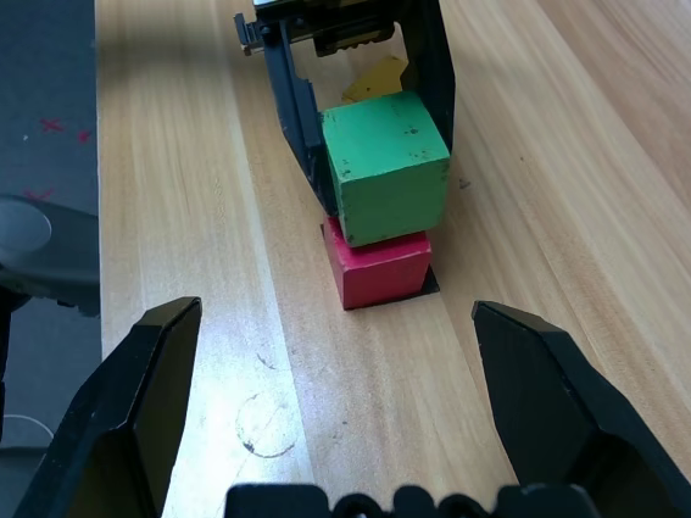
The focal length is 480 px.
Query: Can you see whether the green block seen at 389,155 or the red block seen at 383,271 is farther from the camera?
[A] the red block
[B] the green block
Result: A
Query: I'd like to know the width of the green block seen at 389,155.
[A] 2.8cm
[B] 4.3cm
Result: B
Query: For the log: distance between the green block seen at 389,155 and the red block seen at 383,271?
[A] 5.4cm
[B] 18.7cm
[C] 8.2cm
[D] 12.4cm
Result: A
